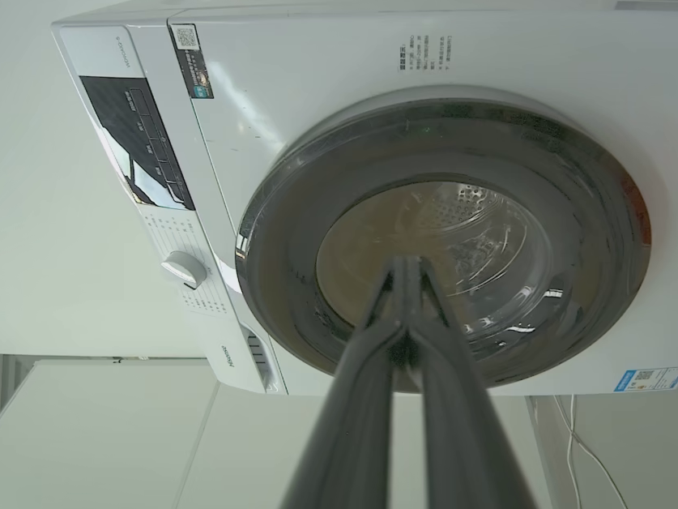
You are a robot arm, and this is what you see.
Say which is more distant from the camera: point (303,383) or point (628,266). point (303,383)
How far from the camera would you say point (22,83) is, in cm? Number only. 107.2
Estimate how far from the lens point (623,91) is. (in cm) Number only. 34.5
